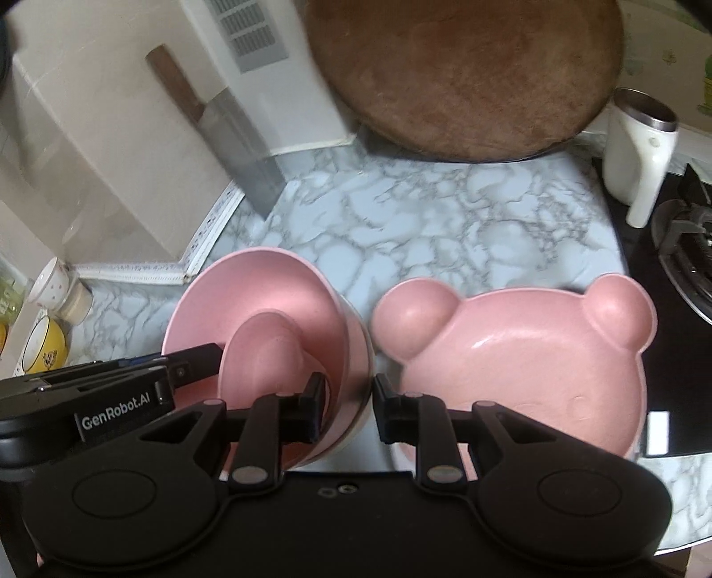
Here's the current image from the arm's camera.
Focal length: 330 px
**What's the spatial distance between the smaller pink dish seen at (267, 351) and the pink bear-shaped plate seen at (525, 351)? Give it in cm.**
Roughly 19.3 cm in a straight line.

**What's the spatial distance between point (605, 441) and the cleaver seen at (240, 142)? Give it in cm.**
Roughly 52.8 cm in a straight line.

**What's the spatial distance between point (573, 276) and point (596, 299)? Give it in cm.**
Roughly 8.2 cm in a straight line.

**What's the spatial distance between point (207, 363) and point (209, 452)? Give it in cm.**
Roughly 10.2 cm in a straight line.

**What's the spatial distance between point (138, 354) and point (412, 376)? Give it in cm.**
Roughly 39.4 cm in a straight line.

